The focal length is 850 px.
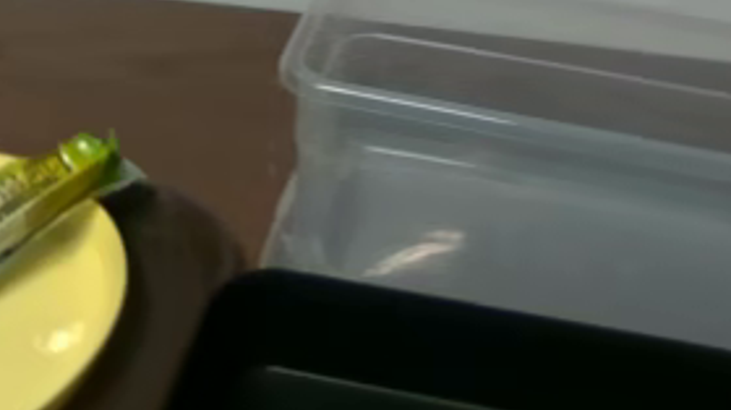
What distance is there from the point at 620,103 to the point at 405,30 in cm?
10.9

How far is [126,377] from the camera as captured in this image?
31.2 centimetres

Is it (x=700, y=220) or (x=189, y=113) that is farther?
(x=189, y=113)

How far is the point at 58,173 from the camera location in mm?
344

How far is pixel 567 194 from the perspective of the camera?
42.1 centimetres

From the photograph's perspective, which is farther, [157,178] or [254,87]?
[254,87]

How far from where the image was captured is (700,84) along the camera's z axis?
0.406 m

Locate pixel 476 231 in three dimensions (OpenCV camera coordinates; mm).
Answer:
(50, 11, 397)

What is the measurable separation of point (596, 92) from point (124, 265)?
0.235 metres

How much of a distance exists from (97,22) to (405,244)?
0.979 ft

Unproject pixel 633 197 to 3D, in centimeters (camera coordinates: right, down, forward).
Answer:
(12.7, -0.5, 41.7)

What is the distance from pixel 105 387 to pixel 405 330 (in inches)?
4.36

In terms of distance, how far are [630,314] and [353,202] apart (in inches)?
5.21

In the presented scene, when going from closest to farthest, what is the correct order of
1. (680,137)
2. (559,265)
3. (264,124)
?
1. (559,265)
2. (680,137)
3. (264,124)

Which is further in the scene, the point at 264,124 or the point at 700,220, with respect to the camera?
the point at 264,124

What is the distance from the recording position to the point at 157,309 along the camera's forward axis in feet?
1.119

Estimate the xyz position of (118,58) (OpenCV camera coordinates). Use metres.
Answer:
(-0.156, -0.092, 0.520)

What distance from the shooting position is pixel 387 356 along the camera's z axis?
1.043 ft

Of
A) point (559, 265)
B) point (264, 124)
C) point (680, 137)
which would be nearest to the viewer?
point (559, 265)

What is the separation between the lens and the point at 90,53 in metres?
0.522

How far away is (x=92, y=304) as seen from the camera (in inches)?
12.67

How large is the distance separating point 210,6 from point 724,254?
375mm

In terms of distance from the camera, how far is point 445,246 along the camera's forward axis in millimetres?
388
